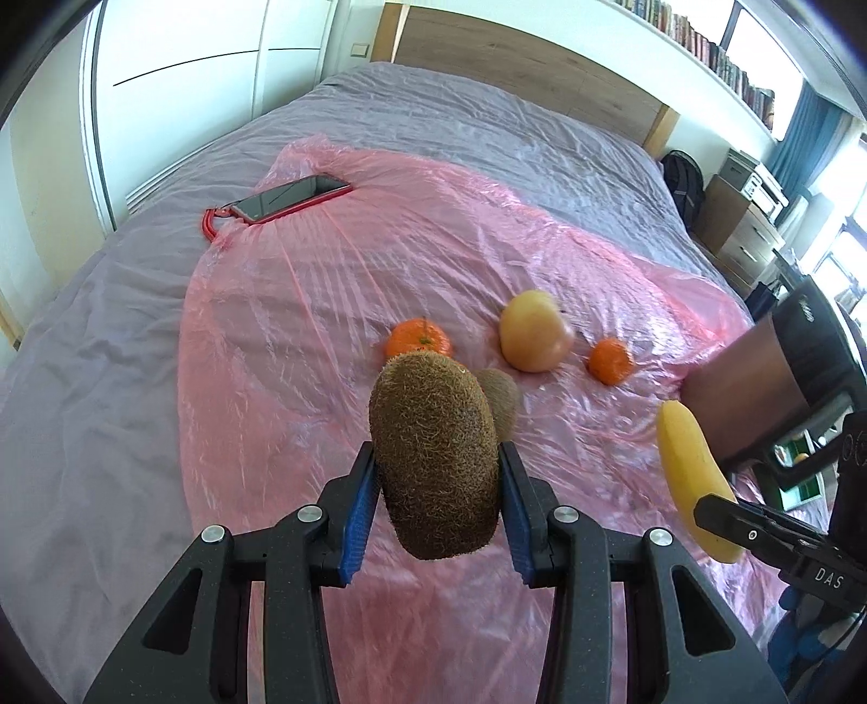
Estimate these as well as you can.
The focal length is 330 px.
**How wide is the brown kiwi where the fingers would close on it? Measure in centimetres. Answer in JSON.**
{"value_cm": 3.6}

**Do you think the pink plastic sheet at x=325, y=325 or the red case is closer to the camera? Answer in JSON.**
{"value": "pink plastic sheet"}

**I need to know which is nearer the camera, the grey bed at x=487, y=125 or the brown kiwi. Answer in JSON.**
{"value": "brown kiwi"}

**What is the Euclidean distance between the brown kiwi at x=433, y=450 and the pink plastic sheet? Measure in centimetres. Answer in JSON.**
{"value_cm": 17.0}

